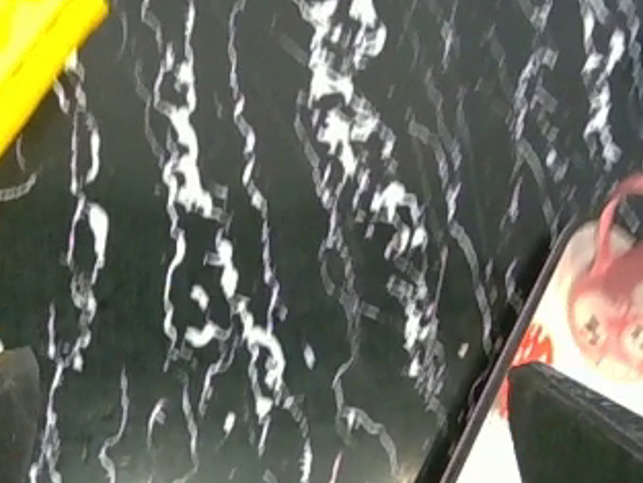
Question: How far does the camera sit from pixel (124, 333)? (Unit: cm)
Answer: Roughly 40.7 centimetres from the viewpoint.

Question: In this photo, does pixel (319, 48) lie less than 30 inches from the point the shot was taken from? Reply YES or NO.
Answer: YES.

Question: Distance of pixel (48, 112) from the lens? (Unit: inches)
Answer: The depth is 16.7 inches.

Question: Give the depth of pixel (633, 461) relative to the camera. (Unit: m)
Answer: The depth is 0.099 metres.

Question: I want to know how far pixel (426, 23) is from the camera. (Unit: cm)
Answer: It's 55.5 centimetres away.

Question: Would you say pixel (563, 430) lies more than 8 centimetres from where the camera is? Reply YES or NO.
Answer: YES.

